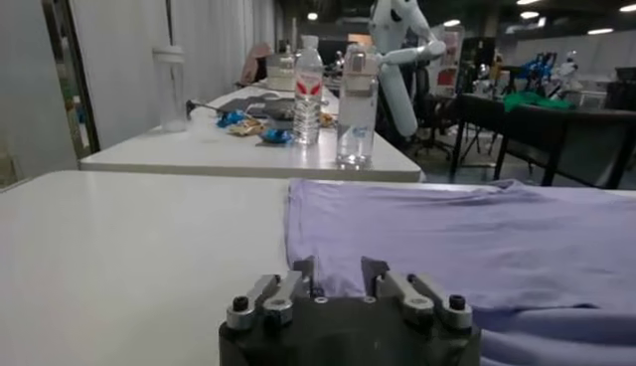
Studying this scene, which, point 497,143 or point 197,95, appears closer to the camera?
point 197,95

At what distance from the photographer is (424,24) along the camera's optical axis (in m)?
1.829

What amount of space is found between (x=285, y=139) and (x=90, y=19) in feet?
5.335

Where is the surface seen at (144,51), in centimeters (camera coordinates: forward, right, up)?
(221.8, -118.7, 93.3)

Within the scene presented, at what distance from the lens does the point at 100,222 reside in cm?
35.3

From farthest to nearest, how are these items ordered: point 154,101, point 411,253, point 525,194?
point 154,101 → point 525,194 → point 411,253

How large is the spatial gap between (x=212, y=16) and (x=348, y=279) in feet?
13.877

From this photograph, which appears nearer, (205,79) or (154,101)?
(154,101)

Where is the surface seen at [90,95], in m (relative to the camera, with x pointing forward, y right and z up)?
(1.676, -1.175, 0.475)

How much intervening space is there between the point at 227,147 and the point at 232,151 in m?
0.040

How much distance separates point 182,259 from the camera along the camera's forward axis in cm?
29.6

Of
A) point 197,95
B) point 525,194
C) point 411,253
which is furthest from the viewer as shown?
point 197,95

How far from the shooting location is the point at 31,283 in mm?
255

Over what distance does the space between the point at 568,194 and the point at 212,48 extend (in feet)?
13.103

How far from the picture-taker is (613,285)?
0.945 feet

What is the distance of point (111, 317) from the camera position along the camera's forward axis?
0.227 metres

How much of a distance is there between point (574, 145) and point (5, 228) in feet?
8.494

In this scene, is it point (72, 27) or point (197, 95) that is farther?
point (197, 95)

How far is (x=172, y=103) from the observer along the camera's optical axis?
0.774 m

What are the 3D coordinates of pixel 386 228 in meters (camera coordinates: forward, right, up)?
(0.373, 0.077, -0.045)

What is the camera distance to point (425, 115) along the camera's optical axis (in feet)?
12.039

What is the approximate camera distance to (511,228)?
0.386 metres

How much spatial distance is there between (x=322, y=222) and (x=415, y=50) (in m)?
1.721
